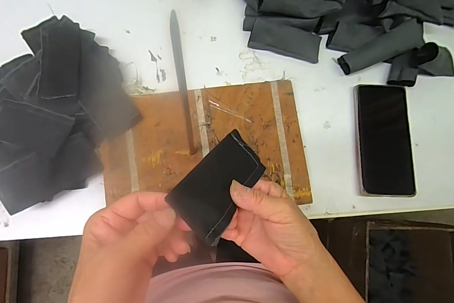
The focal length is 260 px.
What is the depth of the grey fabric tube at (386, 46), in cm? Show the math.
Endpoints: (341, 69), (423, 28)
Physical size ≈ 12.9 cm
Size in pixels = sqrt((423 - 341)^2 + (69 - 28)^2) = 92 px
Distance = focal length * physical size / size in pixels = 260 * 12.9 / 92 = 36.5 cm
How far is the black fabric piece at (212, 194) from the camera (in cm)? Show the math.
Endpoints: (187, 224), (257, 155)
Physical size ≈ 9.1 cm
Size in pixels = sqrt((257 - 187)^2 + (224 - 155)^2) = 98 px
Distance = focal length * physical size / size in pixels = 260 * 9.1 / 98 = 24.1 cm
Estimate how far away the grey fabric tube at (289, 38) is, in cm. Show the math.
Endpoints: (250, 30), (319, 47)
Physical size ≈ 10.2 cm
Size in pixels = sqrt((319 - 250)^2 + (47 - 30)^2) = 71 px
Distance = focal length * physical size / size in pixels = 260 * 10.2 / 71 = 37.4 cm
